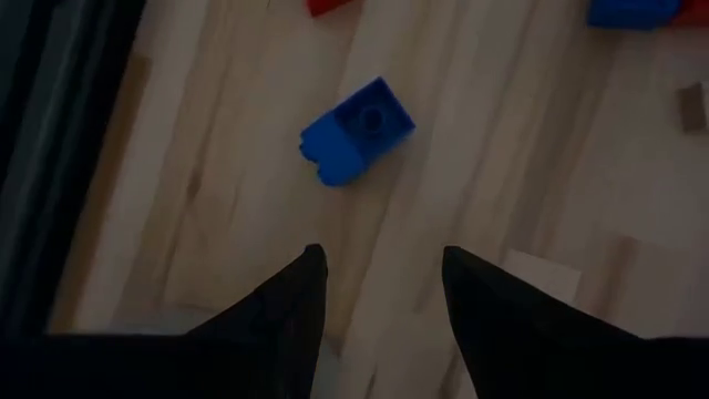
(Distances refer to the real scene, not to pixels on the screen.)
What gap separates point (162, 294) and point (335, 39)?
7.27 inches

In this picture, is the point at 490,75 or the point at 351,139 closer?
the point at 351,139

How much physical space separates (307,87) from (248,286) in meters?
0.12

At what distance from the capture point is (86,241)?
0.727 feet

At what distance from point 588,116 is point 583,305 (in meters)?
0.10

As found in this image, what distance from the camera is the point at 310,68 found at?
0.688 feet

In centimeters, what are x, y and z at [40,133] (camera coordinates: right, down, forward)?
(-18.3, -4.0, 20.5)

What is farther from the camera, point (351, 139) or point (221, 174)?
point (221, 174)

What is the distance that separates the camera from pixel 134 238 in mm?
219

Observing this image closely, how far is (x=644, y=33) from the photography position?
0.19 meters

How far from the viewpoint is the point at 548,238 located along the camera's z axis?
0.645ft

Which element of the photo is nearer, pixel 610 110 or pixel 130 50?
pixel 610 110

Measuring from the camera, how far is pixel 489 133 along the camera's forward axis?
20.0cm

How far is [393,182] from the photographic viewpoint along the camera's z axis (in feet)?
0.67

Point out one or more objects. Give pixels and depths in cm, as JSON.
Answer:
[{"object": "small blue brick", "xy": [357, 131], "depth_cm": 18.1}]

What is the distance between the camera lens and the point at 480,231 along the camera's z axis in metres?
0.20

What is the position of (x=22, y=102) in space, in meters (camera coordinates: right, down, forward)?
(-0.196, -0.059, 0.209)

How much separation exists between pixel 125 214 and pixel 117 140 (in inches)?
1.82
